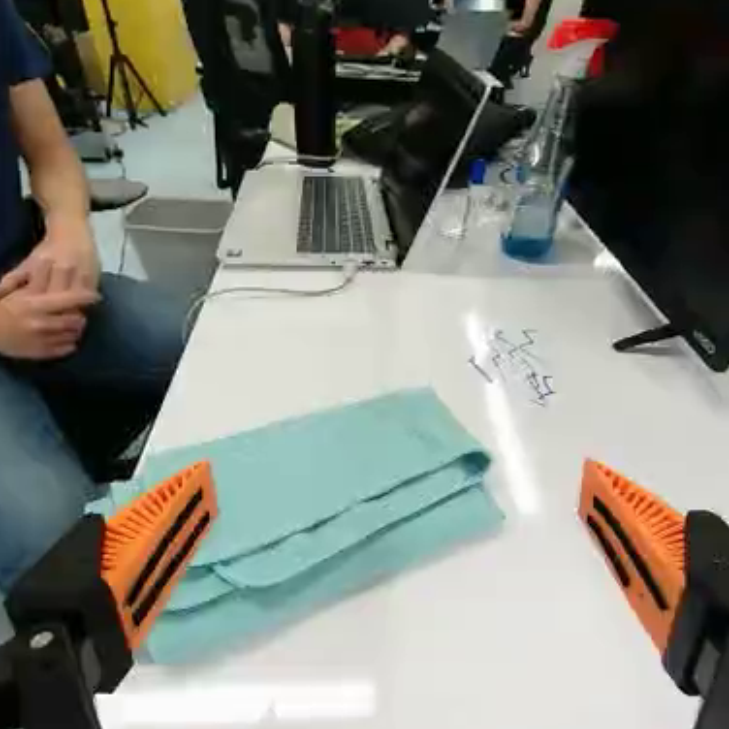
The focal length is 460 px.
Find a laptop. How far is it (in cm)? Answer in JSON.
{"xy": [301, 218], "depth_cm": 65.3}
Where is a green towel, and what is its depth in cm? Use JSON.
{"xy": [336, 499], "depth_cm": 30.4}
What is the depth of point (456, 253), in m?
0.641
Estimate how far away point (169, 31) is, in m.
3.067
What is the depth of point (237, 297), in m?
0.519
